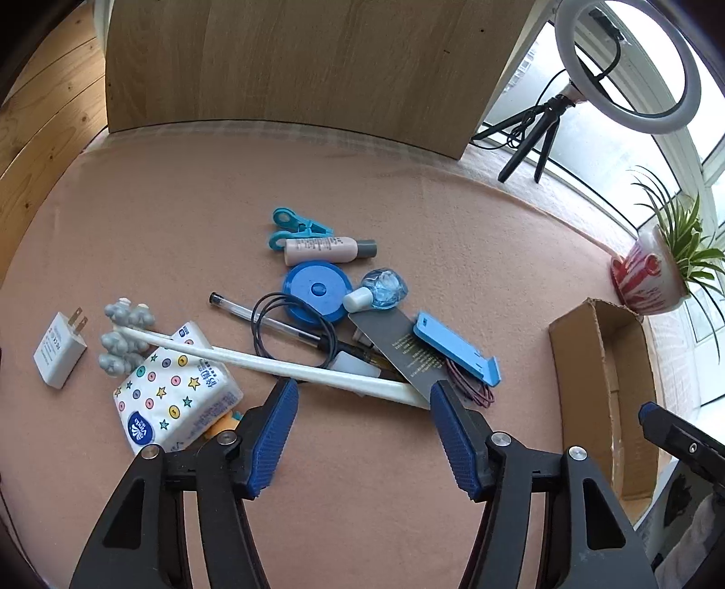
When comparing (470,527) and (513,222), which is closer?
(470,527)

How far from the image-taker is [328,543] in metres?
0.129

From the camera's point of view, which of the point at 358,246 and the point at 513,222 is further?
the point at 513,222

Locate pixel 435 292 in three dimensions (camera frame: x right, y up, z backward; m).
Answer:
(0.061, 0.014, -0.232)

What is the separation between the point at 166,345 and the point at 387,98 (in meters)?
0.353

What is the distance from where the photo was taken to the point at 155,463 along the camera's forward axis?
5.5 centimetres

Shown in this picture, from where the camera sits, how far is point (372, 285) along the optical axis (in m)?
0.195

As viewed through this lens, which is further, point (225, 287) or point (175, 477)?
point (225, 287)

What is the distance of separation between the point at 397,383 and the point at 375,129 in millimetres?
320

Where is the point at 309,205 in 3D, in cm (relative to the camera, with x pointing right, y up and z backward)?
(-4.9, 9.4, -23.6)

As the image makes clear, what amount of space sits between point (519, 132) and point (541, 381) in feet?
1.242

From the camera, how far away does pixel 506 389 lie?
211mm

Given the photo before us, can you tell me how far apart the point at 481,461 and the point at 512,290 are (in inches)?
9.39

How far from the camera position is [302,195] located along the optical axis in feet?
0.787

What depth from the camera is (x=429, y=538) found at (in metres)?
0.143

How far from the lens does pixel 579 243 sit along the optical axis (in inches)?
14.73

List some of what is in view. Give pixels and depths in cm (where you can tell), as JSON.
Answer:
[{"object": "long white stick", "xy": [272, 365], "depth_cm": 13.9}, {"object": "potted plant", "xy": [653, 277]}, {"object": "tripod", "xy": [567, 91]}, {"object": "blue round case", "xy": [315, 290], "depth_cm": 18.7}, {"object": "wooden board", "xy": [295, 64]}, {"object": "small pink bottle", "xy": [329, 249], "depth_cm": 20.0}]

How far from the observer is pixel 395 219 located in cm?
25.7
